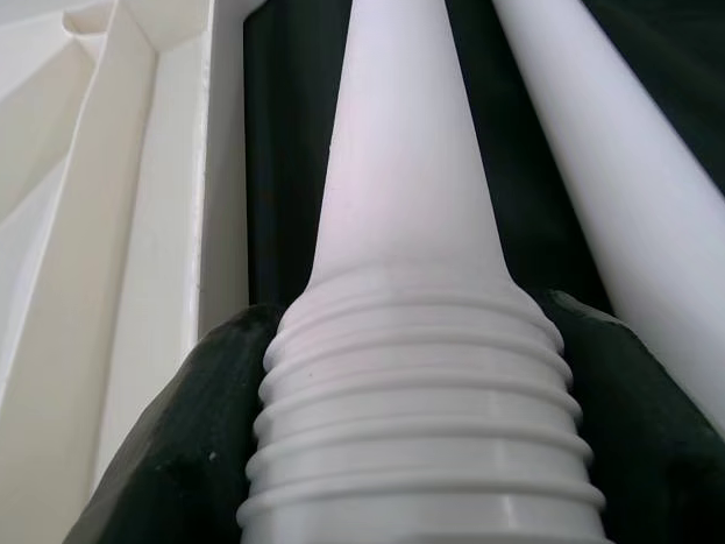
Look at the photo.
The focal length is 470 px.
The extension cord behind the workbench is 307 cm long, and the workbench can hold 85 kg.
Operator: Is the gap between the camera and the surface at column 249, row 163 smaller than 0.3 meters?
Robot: Yes.
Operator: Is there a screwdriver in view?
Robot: No, there isn't.
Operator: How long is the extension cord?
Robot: The extension cord is 307 cm long.
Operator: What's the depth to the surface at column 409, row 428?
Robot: Roughly 0.055 meters.
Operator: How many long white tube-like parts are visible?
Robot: There are two long white tube-like parts.
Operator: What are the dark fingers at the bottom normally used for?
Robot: Gripping and holding things.
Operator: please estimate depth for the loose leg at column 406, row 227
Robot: Roughly 0.080 meters.
